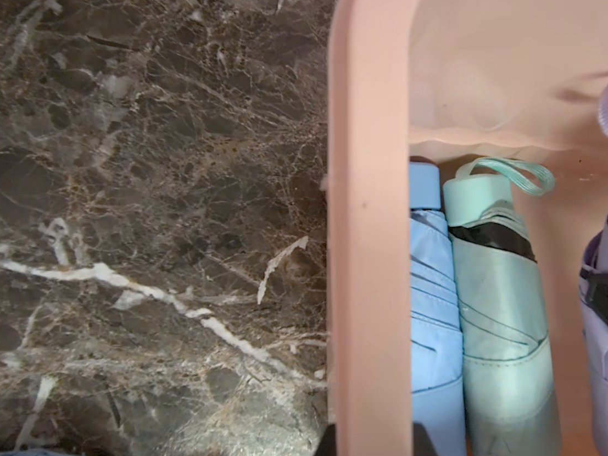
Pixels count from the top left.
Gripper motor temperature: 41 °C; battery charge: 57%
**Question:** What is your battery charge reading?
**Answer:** 57%

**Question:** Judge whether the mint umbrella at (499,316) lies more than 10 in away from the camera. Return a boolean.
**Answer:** False

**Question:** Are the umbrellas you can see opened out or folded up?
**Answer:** They are folded up.

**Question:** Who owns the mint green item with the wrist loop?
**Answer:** Can't tell from the photo.

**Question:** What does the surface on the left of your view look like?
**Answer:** It is a dark brown, marble-patterned surface with white veins.

